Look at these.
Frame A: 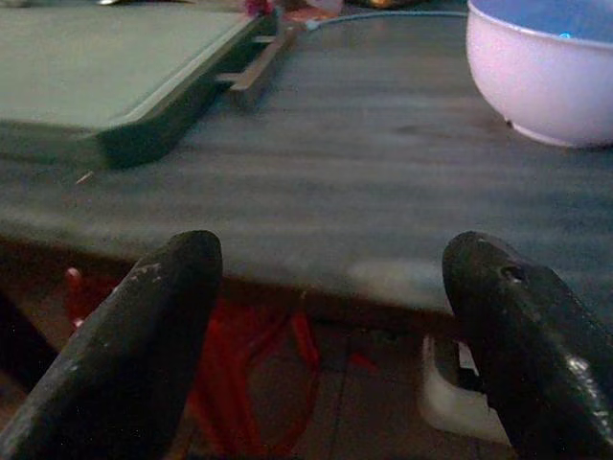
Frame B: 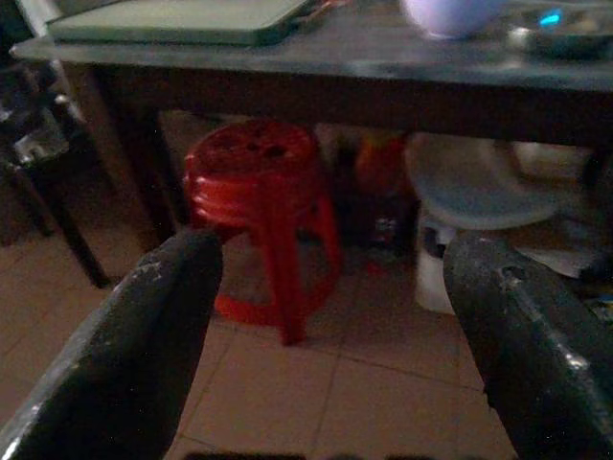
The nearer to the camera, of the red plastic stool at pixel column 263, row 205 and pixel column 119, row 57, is pixel column 119, row 57.
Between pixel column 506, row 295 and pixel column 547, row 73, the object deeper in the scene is pixel column 547, row 73.
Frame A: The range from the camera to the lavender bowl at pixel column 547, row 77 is 18.0 cm.
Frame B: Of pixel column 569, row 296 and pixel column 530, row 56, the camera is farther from pixel column 530, row 56.
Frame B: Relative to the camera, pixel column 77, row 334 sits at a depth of 6.0 cm.
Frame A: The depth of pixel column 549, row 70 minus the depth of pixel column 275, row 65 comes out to -12.0 cm.
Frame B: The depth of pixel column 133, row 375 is 5.9 cm.
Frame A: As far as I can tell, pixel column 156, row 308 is 6.5 cm from the camera.
